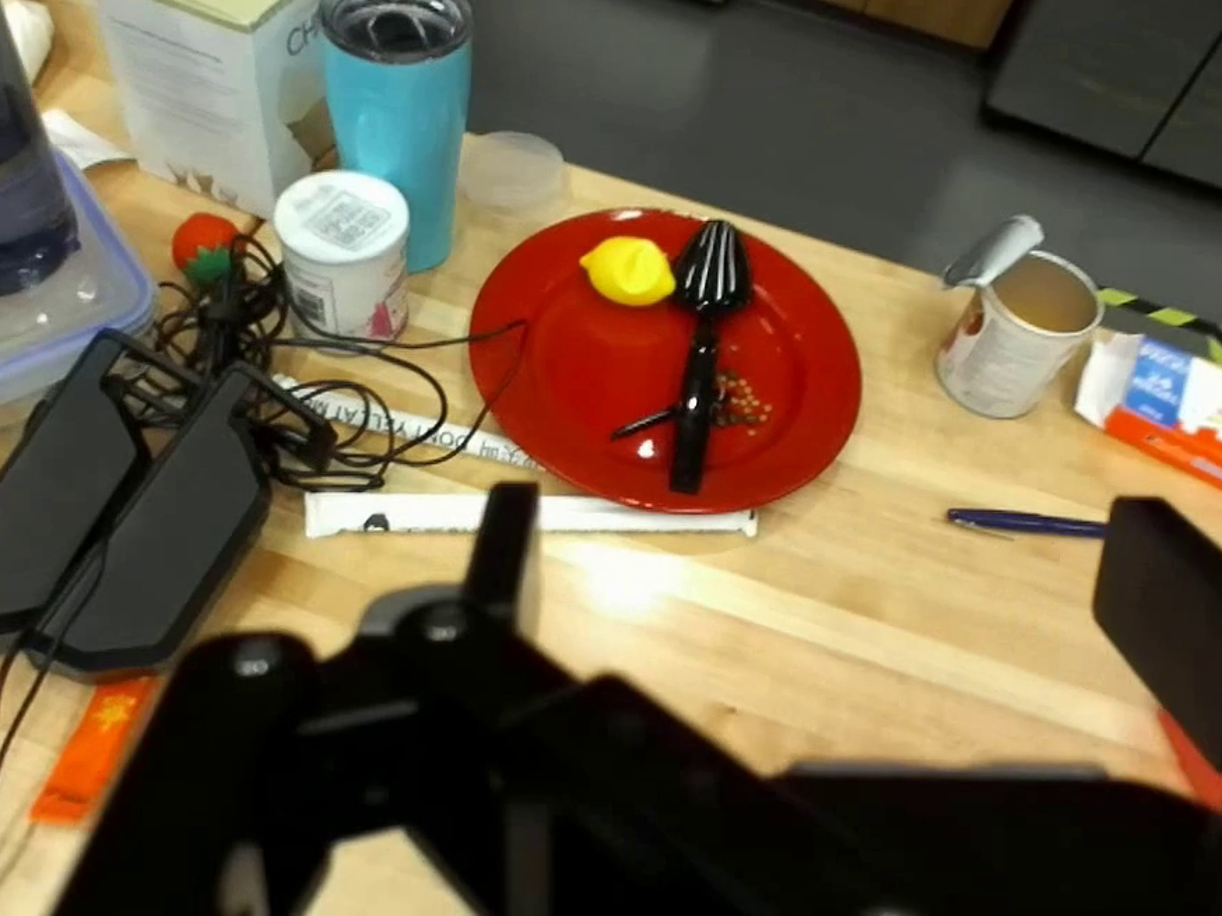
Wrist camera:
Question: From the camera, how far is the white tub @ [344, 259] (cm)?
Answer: 60.0 cm or so.

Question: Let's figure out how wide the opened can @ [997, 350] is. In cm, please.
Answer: Around 11.6 cm, I'd say.

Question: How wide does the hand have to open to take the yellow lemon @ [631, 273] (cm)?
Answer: 6.0 cm wide.

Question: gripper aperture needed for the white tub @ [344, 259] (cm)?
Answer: The white tub @ [344, 259]: about 7.2 cm.

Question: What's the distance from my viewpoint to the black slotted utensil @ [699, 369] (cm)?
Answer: It's 67.8 cm away.

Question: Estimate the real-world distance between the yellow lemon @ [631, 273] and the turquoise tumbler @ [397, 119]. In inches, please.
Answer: It's about 7.2 in.

